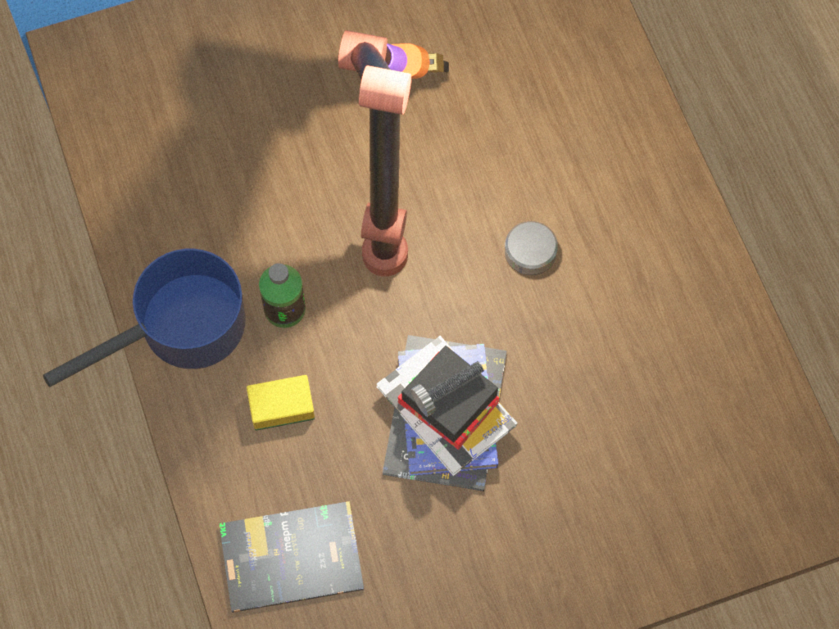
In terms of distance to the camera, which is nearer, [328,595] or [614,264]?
[328,595]

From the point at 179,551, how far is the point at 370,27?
1198 millimetres

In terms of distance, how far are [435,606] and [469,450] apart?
24.2 cm

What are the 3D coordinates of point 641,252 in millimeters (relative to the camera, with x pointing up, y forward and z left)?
(101, 2875, -364)

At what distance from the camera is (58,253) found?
3.85m

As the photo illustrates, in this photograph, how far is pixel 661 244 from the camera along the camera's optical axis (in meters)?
2.88

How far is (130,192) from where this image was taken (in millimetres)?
2913

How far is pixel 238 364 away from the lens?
9.179 feet

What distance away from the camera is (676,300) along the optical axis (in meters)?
2.84

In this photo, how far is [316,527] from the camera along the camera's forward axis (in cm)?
268.6

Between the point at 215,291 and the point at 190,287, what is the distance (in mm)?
41

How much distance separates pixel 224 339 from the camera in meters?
2.74

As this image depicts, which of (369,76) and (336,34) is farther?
(336,34)

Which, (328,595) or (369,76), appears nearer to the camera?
(369,76)

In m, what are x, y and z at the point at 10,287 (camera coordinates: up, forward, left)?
(0.058, 3.815, 0.888)

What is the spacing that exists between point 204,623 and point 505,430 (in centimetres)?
109.2

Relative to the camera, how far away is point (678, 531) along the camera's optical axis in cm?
269.5
